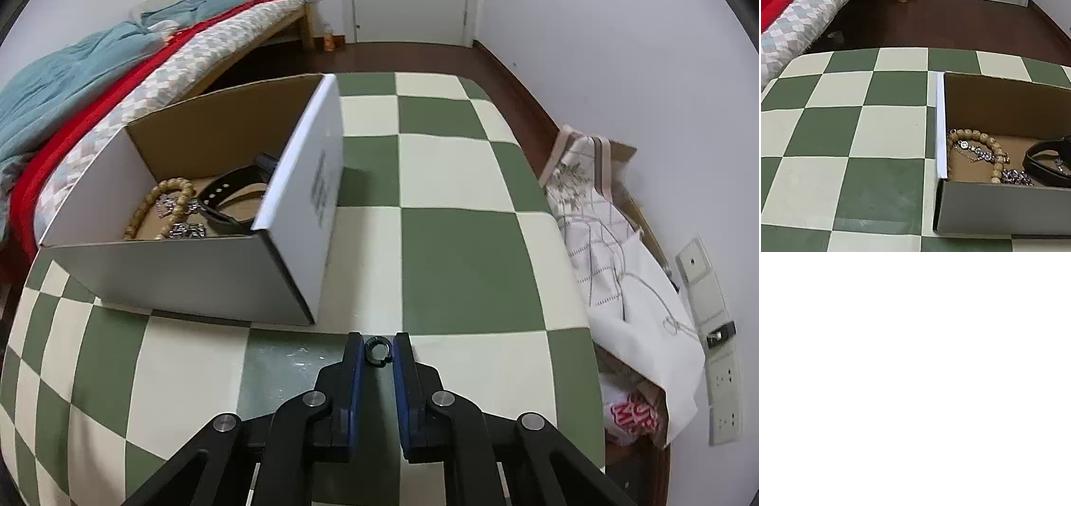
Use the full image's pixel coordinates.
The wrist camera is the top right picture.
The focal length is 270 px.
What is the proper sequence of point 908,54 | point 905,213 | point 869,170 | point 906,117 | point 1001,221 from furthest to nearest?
point 908,54, point 906,117, point 869,170, point 905,213, point 1001,221

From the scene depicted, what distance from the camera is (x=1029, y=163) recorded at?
0.795 feet

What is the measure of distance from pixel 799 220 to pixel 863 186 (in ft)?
0.219

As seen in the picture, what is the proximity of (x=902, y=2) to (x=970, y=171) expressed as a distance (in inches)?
82.53

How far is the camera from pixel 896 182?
0.244 metres

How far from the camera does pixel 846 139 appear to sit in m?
0.285

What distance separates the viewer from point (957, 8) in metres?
1.953

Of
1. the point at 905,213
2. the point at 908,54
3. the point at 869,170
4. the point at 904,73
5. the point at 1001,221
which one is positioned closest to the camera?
the point at 1001,221

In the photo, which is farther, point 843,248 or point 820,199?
point 820,199

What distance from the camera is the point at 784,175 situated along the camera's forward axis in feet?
0.819

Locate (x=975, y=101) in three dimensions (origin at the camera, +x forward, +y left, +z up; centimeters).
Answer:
(26.3, -5.8, 2.5)

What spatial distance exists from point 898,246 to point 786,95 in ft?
0.880

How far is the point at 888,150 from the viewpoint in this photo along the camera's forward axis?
0.894 feet

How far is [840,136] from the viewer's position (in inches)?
11.35

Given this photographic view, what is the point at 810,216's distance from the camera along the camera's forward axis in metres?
0.216

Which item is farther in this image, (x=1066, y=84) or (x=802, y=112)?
(x=1066, y=84)

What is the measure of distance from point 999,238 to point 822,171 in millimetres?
177

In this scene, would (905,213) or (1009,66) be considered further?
(1009,66)

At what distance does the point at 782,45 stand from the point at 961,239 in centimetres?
50.8

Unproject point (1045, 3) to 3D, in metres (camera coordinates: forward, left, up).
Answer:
(1.838, -0.998, 1.041)

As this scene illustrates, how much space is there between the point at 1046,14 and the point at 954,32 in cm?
88.7

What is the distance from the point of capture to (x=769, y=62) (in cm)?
45.4

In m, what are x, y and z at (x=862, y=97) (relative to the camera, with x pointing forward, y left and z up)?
(0.338, 0.067, 0.037)
